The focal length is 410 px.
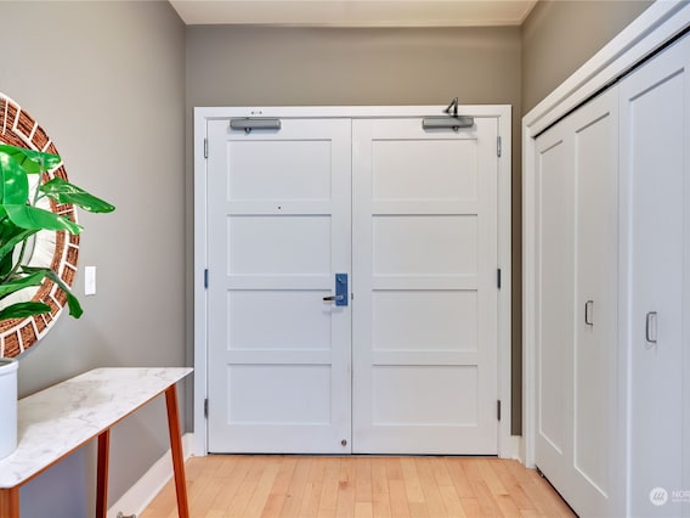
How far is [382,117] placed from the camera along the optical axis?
8.14 ft

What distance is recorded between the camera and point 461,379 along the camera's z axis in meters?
2.49

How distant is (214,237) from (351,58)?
139cm

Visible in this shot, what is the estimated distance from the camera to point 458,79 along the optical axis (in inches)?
97.4

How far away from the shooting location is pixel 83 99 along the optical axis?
1627mm

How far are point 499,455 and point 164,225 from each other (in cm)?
240

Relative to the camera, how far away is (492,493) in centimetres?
210

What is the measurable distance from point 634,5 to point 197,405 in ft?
9.48

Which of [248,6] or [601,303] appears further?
[248,6]

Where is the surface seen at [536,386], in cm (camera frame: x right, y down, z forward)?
(110, 73, 231)

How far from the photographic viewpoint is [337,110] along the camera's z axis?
2.48 metres

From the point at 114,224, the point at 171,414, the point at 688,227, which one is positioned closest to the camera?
the point at 688,227

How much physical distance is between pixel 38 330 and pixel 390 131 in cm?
199

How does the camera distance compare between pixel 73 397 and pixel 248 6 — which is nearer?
pixel 73 397

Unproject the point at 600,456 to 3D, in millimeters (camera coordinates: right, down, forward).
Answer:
(1086, 838, 1706)

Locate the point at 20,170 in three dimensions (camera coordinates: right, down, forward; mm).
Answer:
(-649, -176, 821)

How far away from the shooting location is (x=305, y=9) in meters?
2.35

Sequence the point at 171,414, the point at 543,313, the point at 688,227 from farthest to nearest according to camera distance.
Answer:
the point at 543,313, the point at 171,414, the point at 688,227

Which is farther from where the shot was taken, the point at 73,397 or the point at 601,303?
the point at 601,303

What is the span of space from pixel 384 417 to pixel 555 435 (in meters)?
0.95

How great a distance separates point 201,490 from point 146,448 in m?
0.37

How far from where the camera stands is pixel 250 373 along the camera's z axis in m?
2.54

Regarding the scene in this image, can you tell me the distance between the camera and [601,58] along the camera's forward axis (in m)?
1.62
